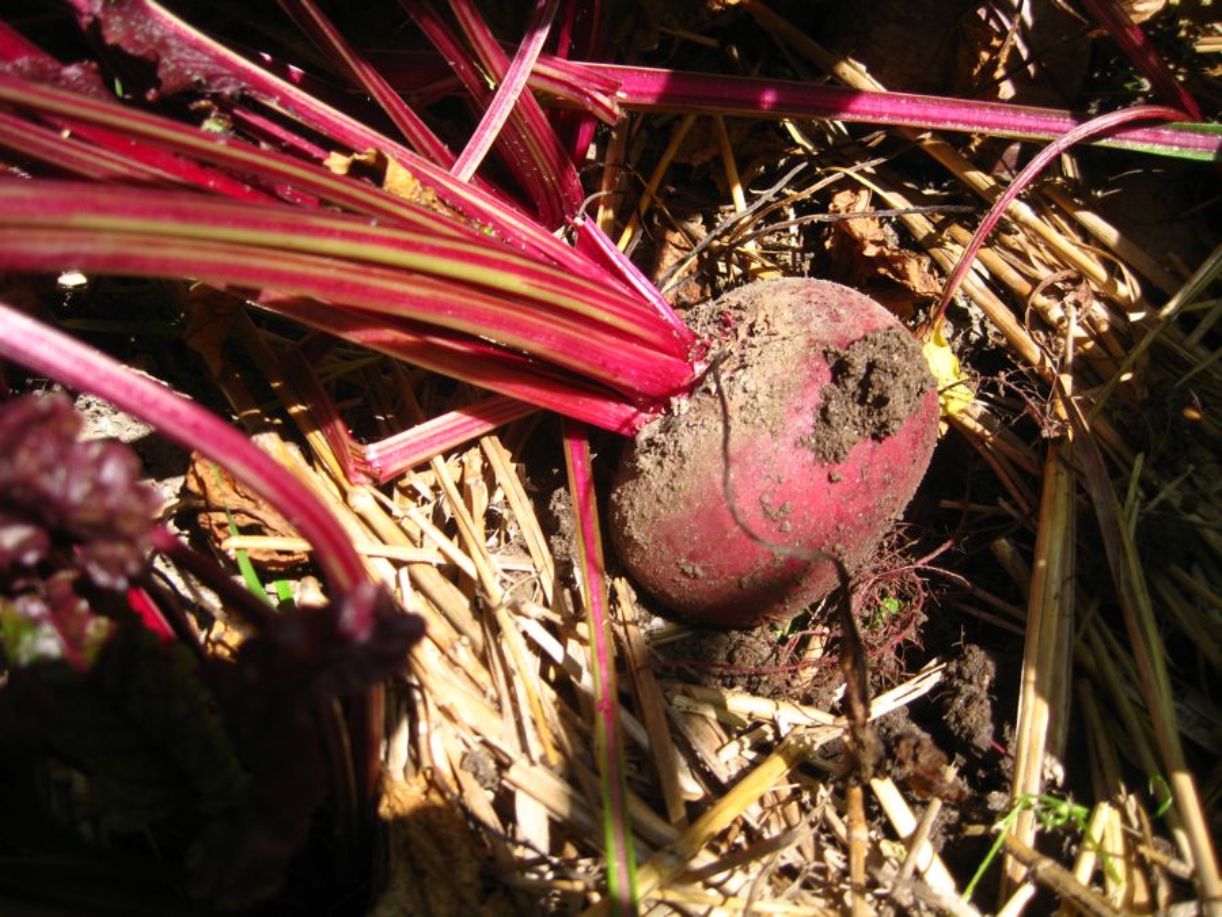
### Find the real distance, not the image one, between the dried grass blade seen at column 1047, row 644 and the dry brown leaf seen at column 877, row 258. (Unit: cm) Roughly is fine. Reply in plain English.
The segment joining the dried grass blade seen at column 1047, row 644 and the dry brown leaf seen at column 877, row 258 has a length of 11 centimetres.

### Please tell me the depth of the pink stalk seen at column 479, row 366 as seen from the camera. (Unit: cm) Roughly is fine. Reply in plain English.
In camera coordinates, the pink stalk seen at column 479, row 366 has a depth of 26 centimetres.

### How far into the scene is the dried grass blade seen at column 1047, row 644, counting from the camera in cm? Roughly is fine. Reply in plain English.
From the lens, the dried grass blade seen at column 1047, row 644 is about 27 centimetres away.

